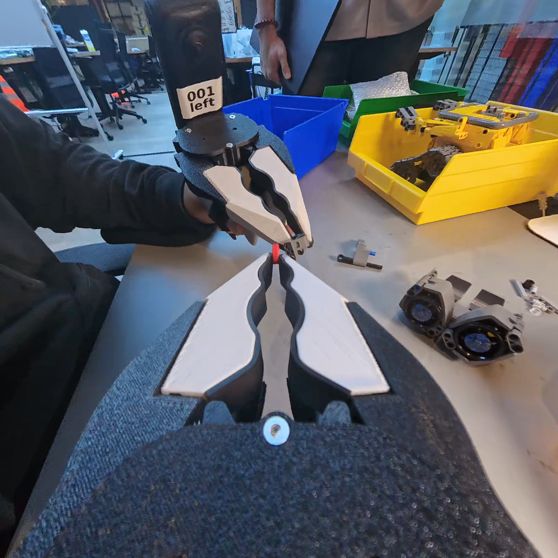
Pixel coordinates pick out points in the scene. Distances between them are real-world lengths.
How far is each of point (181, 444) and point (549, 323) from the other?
0.334 m

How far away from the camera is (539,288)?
0.257 metres

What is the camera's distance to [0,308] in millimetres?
164

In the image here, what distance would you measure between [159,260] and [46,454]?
209 millimetres

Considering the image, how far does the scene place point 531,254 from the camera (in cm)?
29.6

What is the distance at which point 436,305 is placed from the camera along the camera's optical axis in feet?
0.649

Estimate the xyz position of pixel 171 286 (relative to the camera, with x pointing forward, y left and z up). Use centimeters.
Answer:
(27.7, 12.8, -0.9)

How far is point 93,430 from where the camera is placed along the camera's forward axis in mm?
55

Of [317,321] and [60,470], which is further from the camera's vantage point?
[60,470]

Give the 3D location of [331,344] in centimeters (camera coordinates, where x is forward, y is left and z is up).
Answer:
(7.7, -1.7, -2.1)

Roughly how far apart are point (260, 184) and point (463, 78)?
6008mm

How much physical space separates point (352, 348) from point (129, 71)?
5824mm

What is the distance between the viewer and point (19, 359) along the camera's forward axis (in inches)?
6.28

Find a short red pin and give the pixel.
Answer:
(275,252)

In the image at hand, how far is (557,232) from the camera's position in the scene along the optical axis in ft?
1.045

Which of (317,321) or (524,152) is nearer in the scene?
(317,321)

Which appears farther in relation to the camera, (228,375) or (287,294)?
(287,294)

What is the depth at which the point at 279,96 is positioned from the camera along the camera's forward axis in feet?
1.901
